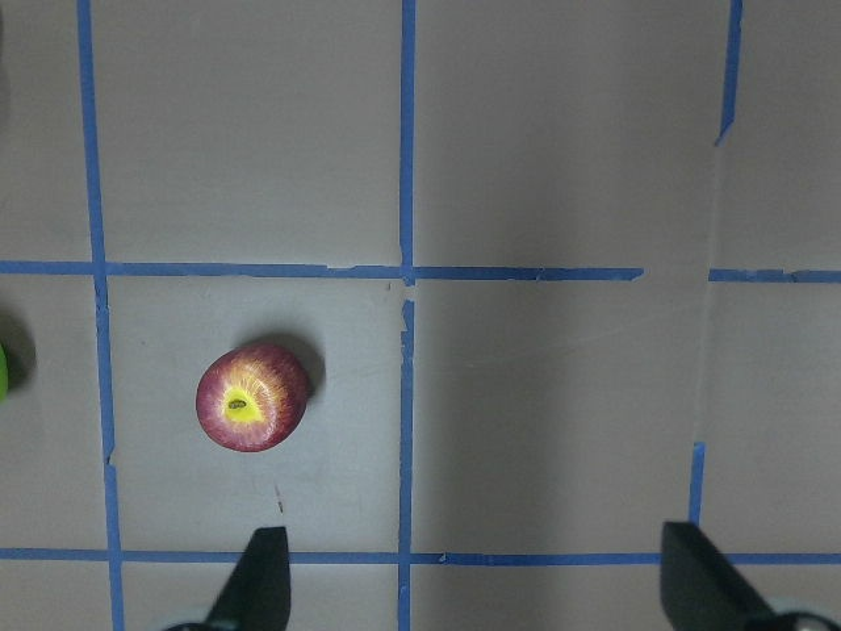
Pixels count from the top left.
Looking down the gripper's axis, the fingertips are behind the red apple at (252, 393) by 26.4 cm.
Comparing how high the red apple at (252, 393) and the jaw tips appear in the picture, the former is higher.
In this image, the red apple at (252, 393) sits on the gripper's left.
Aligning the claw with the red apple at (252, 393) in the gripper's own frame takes 13.4 cm to the left and 2.6 cm down.
